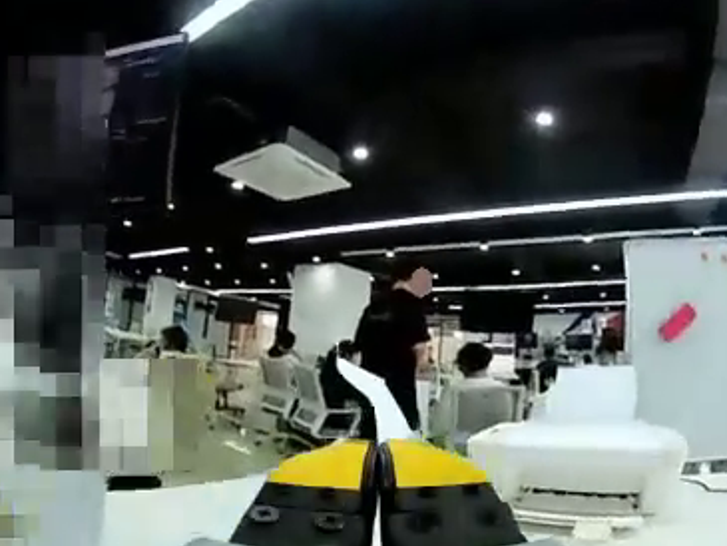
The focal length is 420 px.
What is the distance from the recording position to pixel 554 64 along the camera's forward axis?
2.274 m

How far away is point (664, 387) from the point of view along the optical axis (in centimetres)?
83.0

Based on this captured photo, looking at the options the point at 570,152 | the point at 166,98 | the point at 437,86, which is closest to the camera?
the point at 166,98

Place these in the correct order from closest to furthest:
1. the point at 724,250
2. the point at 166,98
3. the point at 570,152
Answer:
the point at 166,98, the point at 724,250, the point at 570,152

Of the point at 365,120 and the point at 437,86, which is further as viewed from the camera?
the point at 365,120

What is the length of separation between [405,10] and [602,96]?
1.526 metres

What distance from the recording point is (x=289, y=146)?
3.098 meters

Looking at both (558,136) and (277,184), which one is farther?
(277,184)

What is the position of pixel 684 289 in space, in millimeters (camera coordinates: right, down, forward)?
(827, 55, 854)

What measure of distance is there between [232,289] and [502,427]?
5.166 m

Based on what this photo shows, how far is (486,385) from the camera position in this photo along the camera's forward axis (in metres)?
2.277

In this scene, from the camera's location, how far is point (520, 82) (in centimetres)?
251.8

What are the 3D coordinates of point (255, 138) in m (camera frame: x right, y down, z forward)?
(-0.890, -1.096, 3.246)

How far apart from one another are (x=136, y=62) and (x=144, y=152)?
202 mm

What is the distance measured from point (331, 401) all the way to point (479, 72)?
257.2cm

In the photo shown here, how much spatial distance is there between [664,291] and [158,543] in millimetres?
1185

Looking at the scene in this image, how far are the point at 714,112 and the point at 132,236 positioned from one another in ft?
21.525

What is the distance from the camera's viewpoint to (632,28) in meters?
1.770

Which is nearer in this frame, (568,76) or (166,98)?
(166,98)

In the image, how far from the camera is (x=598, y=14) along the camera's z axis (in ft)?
5.807

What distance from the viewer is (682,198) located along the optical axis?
3.161 meters

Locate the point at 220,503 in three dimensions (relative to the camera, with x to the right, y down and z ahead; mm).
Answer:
(-252, 405, 627)

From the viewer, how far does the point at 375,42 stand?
2.360 meters
